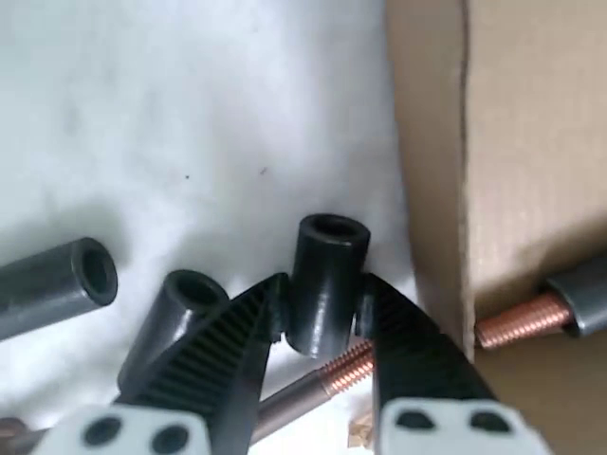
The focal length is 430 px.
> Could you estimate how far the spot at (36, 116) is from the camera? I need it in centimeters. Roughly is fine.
11 centimeters
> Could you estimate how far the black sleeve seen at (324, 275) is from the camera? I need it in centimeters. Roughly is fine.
12 centimeters
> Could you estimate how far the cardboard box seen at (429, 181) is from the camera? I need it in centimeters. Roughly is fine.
10 centimeters
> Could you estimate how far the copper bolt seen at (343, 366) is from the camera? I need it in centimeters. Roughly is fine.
14 centimeters
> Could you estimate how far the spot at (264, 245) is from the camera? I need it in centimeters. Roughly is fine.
13 centimeters
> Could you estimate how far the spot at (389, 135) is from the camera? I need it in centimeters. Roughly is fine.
12 centimeters
